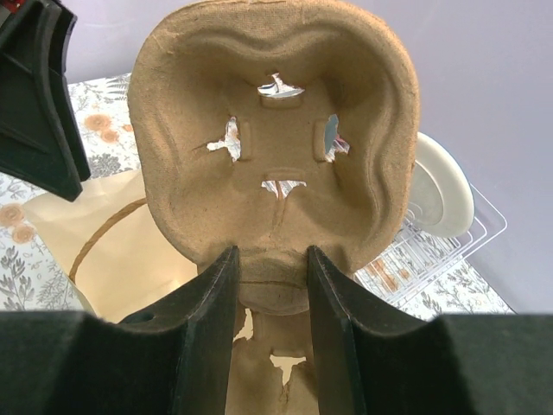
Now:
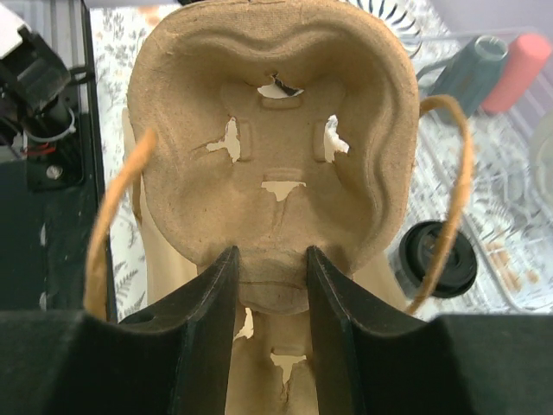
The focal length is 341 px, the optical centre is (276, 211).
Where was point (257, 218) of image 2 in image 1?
moved
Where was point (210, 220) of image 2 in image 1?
moved
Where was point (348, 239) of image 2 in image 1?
moved
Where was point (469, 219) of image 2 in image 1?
hidden
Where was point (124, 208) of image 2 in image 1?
hidden
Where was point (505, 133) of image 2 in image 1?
hidden
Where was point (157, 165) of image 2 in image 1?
moved
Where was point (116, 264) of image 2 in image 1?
hidden
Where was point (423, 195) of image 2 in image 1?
hidden
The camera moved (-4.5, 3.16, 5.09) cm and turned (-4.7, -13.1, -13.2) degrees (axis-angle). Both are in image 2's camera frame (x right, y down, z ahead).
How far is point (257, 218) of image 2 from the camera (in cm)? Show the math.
Match in image 1: it moved, so can't triangulate
Depth by eye ≈ 16.0 cm
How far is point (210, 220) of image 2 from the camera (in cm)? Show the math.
Match in image 1: it moved, so can't triangulate
Depth by eye ≈ 15.6 cm
